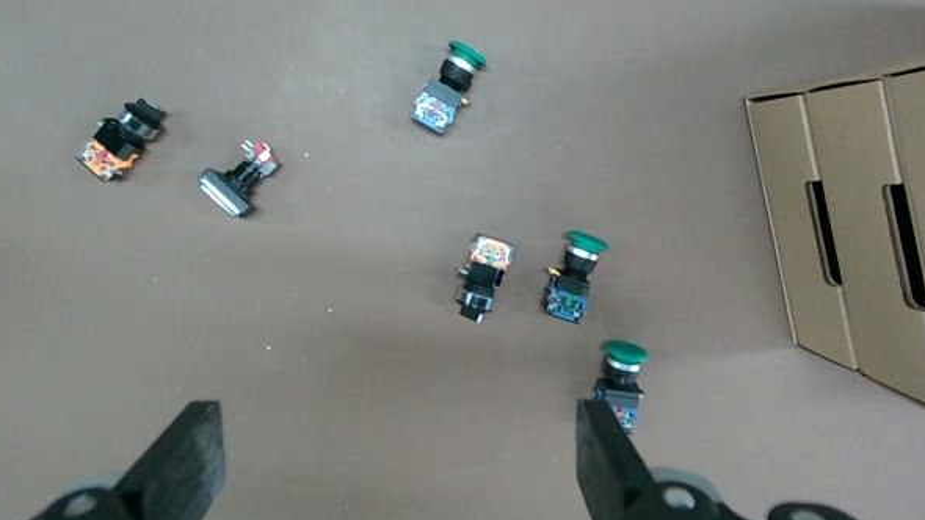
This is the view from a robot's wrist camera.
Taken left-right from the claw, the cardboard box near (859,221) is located 32.5 cm right.
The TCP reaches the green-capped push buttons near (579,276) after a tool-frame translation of 14.0 cm right, 5.2 cm down and 37.8 cm forward.
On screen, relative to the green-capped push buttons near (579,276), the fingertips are lower.
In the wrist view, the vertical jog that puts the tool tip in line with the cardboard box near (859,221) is 1.2 cm up.
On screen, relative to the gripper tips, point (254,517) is lower.
